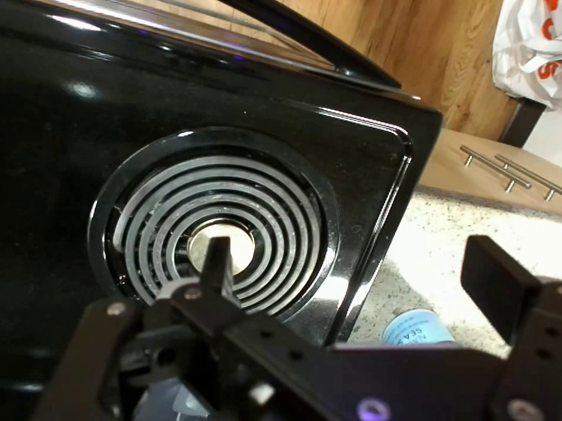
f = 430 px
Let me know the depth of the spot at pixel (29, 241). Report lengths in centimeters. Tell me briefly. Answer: I'd estimate 37.4 centimeters.
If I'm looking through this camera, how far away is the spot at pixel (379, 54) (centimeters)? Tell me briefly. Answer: Close to 126.9 centimeters.
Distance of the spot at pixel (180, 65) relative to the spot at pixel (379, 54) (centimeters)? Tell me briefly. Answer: I get 106.7 centimeters.
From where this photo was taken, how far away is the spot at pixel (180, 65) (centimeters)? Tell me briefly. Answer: The camera is 32.8 centimeters from the spot at pixel (180, 65).
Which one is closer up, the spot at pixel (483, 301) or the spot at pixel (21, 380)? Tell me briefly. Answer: Pretty sure it's the spot at pixel (483, 301).
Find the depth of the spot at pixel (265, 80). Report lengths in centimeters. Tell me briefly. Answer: I'd estimate 34.6 centimeters.
